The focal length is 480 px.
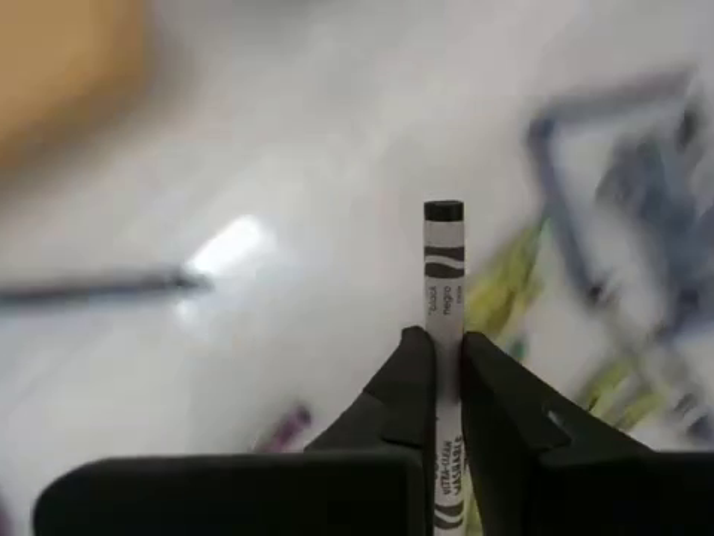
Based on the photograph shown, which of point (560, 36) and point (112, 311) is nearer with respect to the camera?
point (112, 311)

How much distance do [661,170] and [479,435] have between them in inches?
8.69

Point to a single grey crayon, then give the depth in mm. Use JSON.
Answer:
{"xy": [442, 343], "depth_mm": 97}

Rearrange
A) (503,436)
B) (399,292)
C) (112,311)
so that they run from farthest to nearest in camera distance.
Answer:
(399,292) > (112,311) > (503,436)

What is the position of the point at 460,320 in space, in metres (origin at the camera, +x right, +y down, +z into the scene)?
(0.022, 0.011, 0.099)

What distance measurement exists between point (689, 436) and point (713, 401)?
25 mm

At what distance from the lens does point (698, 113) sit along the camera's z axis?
0.793ft

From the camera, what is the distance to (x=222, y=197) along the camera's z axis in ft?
0.654

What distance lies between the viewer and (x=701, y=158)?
23.8 centimetres

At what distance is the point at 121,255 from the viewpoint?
0.188 m

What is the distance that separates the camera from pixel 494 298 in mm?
213

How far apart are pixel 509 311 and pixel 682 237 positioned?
104mm

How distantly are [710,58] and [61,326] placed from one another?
336 millimetres

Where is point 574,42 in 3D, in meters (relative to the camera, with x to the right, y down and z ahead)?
(0.113, -0.117, 0.239)

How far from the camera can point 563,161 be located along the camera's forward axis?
0.230m

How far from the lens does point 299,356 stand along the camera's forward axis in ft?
0.637

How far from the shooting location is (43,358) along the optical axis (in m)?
0.177

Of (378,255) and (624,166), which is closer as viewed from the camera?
(378,255)
